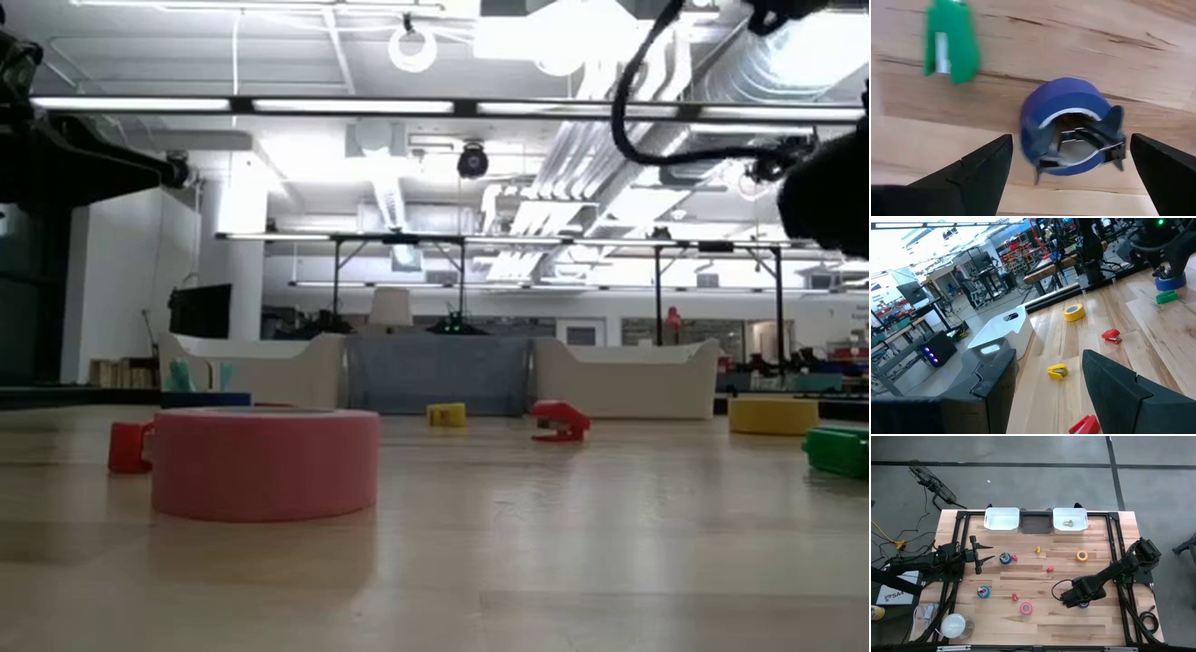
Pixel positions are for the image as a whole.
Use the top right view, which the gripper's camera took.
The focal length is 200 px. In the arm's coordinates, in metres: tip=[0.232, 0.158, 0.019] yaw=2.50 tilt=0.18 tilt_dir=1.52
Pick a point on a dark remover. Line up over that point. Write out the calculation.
Dark remover: pixel (1091, 141)
Spot straight below the gripper: (1073, 131)
Gap right in the picture: about 0.011 m
Gap up in the picture: about -0.007 m
Picture right, in the arm's axes = (cos(yaw), sin(yaw)) = (cos(2.50), sin(2.50)) = (-0.801, 0.598)
Picture up, in the arm's axes = (-sin(yaw), cos(yaw)) = (-0.598, -0.801)
Move = gap right * picture right + gap up * picture up = 0.011 * (-0.801, 0.598) + (-0.007) * (-0.598, -0.801) = (-0.005, 0.012) m
Target = tip + move = (0.232, 0.158) + (-0.005, 0.012) = (0.227, 0.170) m
Distance to move = sqrt((-0.005)^2 + 0.012^2) = 0.013 m
Lined up before moving (within 0.02 m)? 0.013 < 0.02, so yes
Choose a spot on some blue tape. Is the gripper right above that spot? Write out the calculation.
Blue tape: pixel (1065, 122)
Spot straight below the gripper: (1073, 131)
Gap right in the picture: about -0.004 m
Gap up in the picture: about 0.001 m
Picture right, in the arm's axes = (cos(yaw), sin(yaw)) = (cos(2.50), sin(2.50)) = (-0.801, 0.598)
Picture up, in the arm's axes = (-sin(yaw), cos(yaw)) = (-0.598, -0.801)
Move = gap right * picture right + gap up * picture up = -0.004 * (-0.801, 0.598) + 0.001 * (-0.598, -0.801) = (0.003, -0.003) m
Target = tip + move = (0.232, 0.158) + (0.003, -0.003) = (0.235, 0.155) m
Distance to move = sqrt(0.003^2 + (-0.003)^2) = 0.004 m
Lined up (within 0.02 m)? 0.004 < 0.02, so yes
